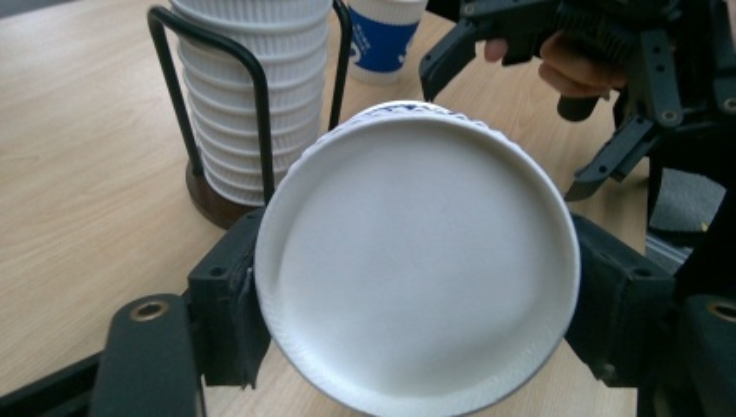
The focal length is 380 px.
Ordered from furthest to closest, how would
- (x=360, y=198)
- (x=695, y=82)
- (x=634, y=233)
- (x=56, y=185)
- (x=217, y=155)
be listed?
(x=634, y=233)
(x=56, y=185)
(x=217, y=155)
(x=695, y=82)
(x=360, y=198)

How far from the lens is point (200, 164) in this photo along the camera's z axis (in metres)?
0.256

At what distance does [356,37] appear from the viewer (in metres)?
0.362

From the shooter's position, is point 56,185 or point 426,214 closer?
point 426,214

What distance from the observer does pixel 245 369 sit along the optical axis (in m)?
0.072

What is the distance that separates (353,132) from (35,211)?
26.4cm

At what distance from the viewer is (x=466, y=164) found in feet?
0.232

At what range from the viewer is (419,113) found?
2.64 inches

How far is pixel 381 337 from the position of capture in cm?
7.7

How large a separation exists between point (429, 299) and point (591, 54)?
20.1 cm

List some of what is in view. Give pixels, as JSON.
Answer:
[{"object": "black wire holder", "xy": [264, 113]}]

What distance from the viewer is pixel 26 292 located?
0.661ft

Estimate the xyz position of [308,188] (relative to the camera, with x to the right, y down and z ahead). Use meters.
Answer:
(-0.012, -0.004, 0.072)

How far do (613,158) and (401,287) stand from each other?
0.426 ft

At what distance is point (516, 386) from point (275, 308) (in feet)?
0.160

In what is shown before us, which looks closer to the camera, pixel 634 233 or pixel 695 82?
pixel 695 82

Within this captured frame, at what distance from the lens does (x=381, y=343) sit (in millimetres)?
77

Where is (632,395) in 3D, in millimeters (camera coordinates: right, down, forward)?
(156, 110, 221)
